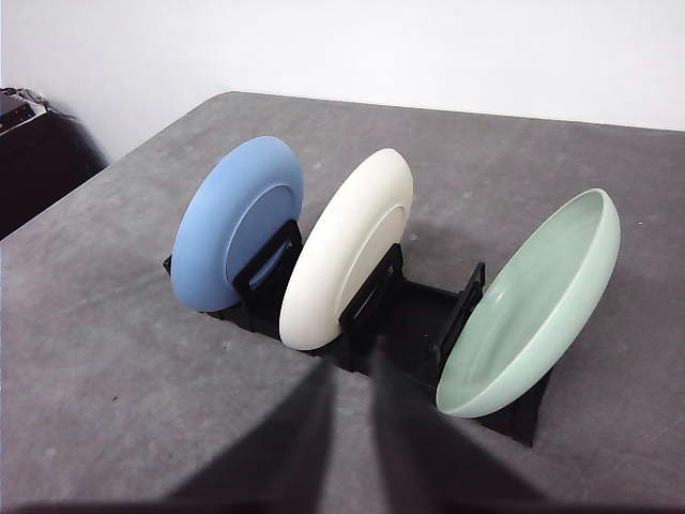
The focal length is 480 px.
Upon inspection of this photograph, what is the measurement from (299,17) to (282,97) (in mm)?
176

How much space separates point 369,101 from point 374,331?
0.530 m

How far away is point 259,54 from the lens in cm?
95.8

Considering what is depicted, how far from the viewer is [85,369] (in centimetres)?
55.3

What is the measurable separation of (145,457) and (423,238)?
1.223ft

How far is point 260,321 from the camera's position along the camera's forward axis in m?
0.518

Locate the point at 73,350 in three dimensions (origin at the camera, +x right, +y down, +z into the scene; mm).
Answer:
(-333, 113, 581)

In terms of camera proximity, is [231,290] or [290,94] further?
[290,94]

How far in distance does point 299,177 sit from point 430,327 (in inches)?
8.31

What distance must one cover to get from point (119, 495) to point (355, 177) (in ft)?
1.134

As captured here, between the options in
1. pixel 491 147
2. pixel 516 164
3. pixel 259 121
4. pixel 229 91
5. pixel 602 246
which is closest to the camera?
pixel 602 246

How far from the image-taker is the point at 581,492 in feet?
1.151

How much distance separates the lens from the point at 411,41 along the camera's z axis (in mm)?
757

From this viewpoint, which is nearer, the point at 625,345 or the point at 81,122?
the point at 625,345

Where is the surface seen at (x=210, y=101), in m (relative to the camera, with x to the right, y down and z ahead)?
(-0.311, -0.340, 1.068)

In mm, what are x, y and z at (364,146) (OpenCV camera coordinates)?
(20, -175, 773)

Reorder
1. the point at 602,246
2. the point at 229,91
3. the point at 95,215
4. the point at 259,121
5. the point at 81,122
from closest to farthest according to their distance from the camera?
1. the point at 602,246
2. the point at 95,215
3. the point at 259,121
4. the point at 229,91
5. the point at 81,122

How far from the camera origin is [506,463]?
37.8cm

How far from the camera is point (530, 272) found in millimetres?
433

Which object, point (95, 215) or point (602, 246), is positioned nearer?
point (602, 246)

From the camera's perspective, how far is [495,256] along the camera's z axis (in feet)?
1.763

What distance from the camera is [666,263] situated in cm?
47.8

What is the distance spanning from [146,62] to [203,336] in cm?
91.9
